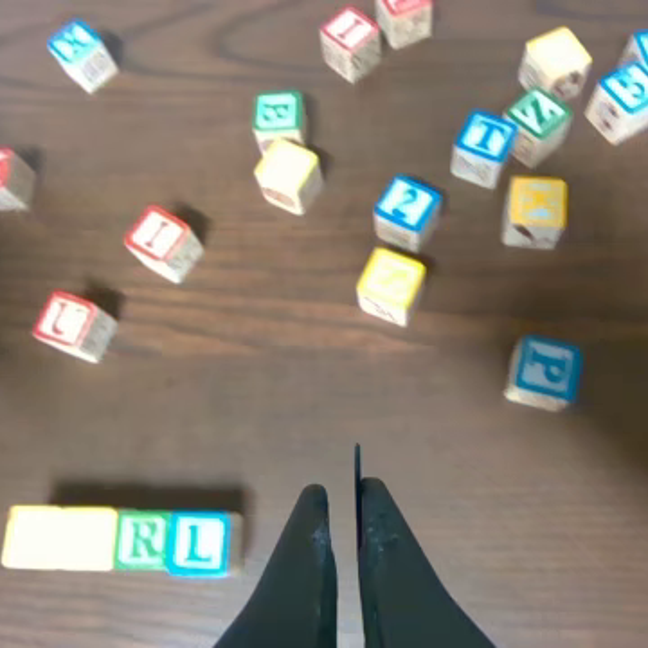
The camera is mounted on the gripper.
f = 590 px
- If the yellow cube at (288, 173) tows the red-faced cube at (76, 326) behind it, which way is the pair heading in the image, right or left?
- right
- Of right or left, which half of the picture contains the red-faced cube at (76, 326)?
- left
- Scanning the image like a line of English text, which would you come to first, the yellow-faced cube at (389, 281) or the yellow cube at (288, 173)?
- the yellow cube
- If a gradient fades the image to black at its bottom edge, which of the yellow cube at (288, 173) or the red-faced cube at (76, 326) would be dimmed more?
- the red-faced cube
